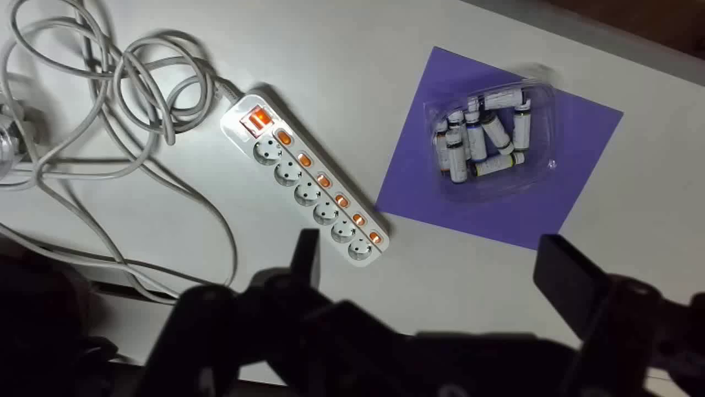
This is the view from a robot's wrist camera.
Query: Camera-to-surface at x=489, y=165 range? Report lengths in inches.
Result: 24.0 inches
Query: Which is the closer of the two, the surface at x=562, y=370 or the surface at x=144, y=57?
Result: The surface at x=562, y=370
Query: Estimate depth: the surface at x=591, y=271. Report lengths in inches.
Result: 5.1 inches
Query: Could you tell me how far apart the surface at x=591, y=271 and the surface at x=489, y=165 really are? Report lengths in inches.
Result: 19.9 inches
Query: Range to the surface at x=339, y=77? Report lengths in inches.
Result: 22.4 inches
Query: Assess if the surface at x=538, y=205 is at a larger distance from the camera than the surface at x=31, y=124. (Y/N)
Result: Y
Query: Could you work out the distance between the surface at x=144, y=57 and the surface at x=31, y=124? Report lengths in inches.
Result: 7.3 inches
